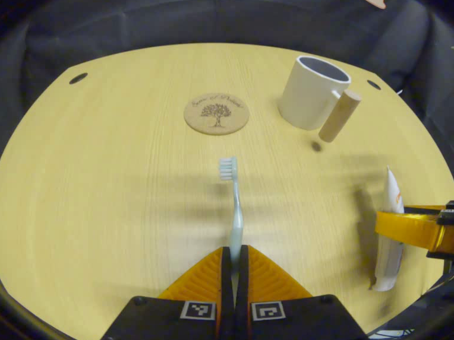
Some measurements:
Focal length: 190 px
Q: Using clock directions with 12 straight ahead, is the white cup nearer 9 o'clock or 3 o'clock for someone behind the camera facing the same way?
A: 3 o'clock
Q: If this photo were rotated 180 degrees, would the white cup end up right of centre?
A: No
